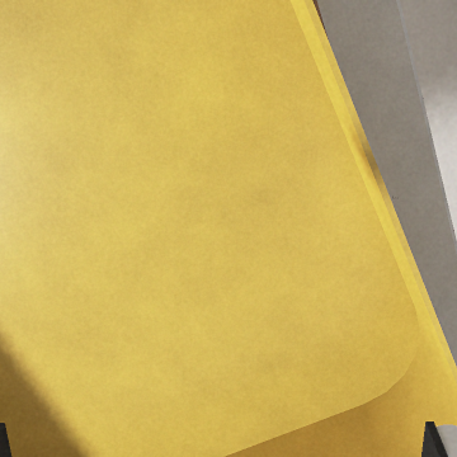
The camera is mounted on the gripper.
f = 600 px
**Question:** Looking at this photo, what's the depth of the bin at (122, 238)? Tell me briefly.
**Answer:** About 29.5 centimeters.

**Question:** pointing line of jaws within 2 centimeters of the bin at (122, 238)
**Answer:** No.

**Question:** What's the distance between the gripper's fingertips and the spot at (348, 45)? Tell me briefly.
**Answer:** About 18.8 centimeters straight-line.

